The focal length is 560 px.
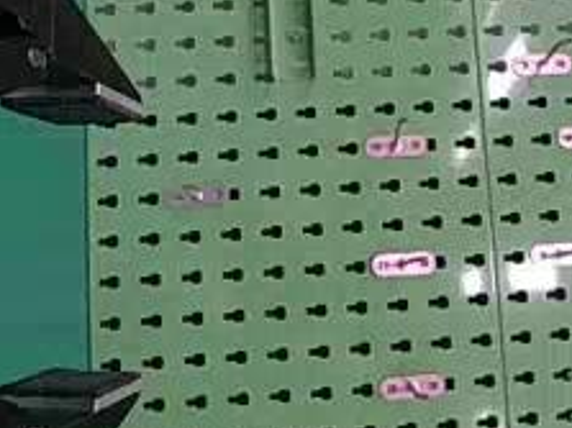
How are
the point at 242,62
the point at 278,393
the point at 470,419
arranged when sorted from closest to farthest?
the point at 470,419, the point at 278,393, the point at 242,62

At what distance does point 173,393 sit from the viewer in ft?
2.467

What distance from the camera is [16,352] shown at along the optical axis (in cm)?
78.1

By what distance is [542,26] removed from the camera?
2.507 ft

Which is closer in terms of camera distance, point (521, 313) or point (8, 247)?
point (521, 313)

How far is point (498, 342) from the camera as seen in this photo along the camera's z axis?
0.710 metres

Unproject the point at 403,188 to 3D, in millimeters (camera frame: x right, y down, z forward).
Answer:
(164, -35, 755)

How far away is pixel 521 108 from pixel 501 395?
40.2 cm

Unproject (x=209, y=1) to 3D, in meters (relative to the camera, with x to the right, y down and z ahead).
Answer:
(-0.104, -0.300, 0.826)

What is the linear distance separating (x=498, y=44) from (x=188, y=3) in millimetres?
447

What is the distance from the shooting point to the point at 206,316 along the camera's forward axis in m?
0.760

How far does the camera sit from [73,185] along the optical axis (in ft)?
2.663

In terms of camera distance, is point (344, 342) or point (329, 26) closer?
point (344, 342)

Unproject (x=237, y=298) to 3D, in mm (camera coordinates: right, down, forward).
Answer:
(-62, 115, 760)

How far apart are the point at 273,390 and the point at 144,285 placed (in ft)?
0.728

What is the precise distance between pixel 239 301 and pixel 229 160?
0.662ft

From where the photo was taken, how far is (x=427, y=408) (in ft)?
2.327

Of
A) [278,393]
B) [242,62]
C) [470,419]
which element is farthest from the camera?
[242,62]

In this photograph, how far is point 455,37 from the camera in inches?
30.78

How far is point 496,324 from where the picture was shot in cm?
71.4

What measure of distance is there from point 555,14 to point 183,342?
69.9cm

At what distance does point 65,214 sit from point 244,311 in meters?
0.278

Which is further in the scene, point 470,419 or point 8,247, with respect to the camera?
point 8,247
